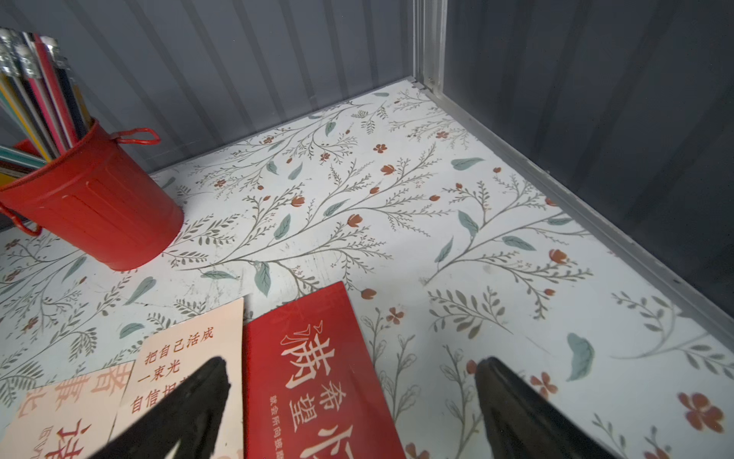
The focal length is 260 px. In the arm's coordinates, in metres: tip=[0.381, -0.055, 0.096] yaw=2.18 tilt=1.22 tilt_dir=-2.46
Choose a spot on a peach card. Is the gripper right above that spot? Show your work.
Peach card: at (62, 423)
Where the gripper would land: (380, 413)
Offset right in the image ≈ -0.233 m
Offset up in the image ≈ -0.002 m
Image right, in the arm's axes = (cos(yaw), sin(yaw)) = (cos(2.18), sin(2.18)) = (-0.572, 0.820)
Image up, in the arm's axes = (-sin(yaw), cos(yaw)) = (-0.820, -0.572)
Move = offset right × image right + offset up × image up = -0.233 × (-0.572, 0.820) + (-0.002) × (-0.820, -0.572) = (0.135, -0.190) m
Goal = tip + move = (0.381, -0.055) + (0.135, -0.190) = (0.516, -0.245) m
Length of the move = √(0.135² + (-0.190)²) = 0.233 m
Lined up (within 0.02 m)? 0.233 ≥ 0.02, so no
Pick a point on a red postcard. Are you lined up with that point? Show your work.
Red postcard: at (317, 407)
Where the gripper would land: (380, 413)
Offset right in the image ≈ -0.039 m
Offset up in the image ≈ 0.004 m
Image right, in the arm's axes = (cos(yaw), sin(yaw)) = (cos(2.18), sin(2.18)) = (-0.572, 0.820)
Image up, in the arm's axes = (-sin(yaw), cos(yaw)) = (-0.820, -0.572)
Move = offset right × image right + offset up × image up = -0.039 × (-0.572, 0.820) + 0.004 × (-0.820, -0.572) = (0.019, -0.034) m
Goal = tip + move = (0.381, -0.055) + (0.019, -0.034) = (0.400, -0.089) m
Length of the move = √(0.019² + (-0.034)²) = 0.039 m
Lined up (within 0.02 m)? 0.039 ≥ 0.02, so no
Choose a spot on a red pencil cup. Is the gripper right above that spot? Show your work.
Red pencil cup: at (90, 196)
Where the gripper would land: (380, 413)
Offset right in the image ≈ -0.233 m
Offset up in the image ≈ 0.136 m
Image right, in the arm's axes = (cos(yaw), sin(yaw)) = (cos(2.18), sin(2.18)) = (-0.572, 0.820)
Image up, in the arm's axes = (-sin(yaw), cos(yaw)) = (-0.820, -0.572)
Move = offset right × image right + offset up × image up = -0.233 × (-0.572, 0.820) + 0.136 × (-0.820, -0.572) = (0.022, -0.269) m
Goal = tip + move = (0.381, -0.055) + (0.022, -0.269) = (0.403, -0.324) m
Length of the move = √(0.022² + (-0.269)²) = 0.270 m
Lined up (within 0.02 m)? 0.270 ≥ 0.02, so no
